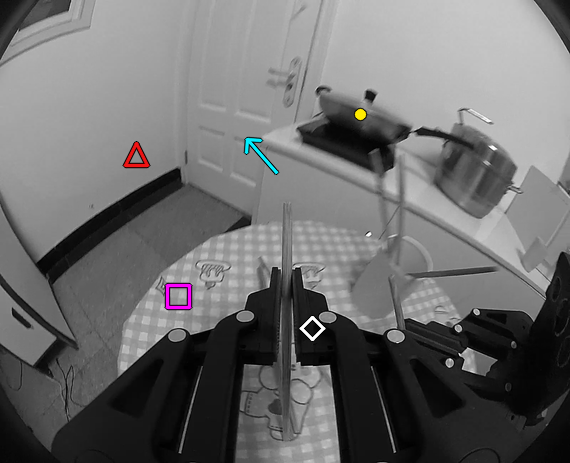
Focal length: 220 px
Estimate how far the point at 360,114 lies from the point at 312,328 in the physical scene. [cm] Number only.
56.8

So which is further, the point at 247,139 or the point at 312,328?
point at 247,139

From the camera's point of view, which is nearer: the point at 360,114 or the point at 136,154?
point at 360,114

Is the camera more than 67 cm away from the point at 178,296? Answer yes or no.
no

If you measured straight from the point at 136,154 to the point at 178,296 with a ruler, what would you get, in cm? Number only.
136.0

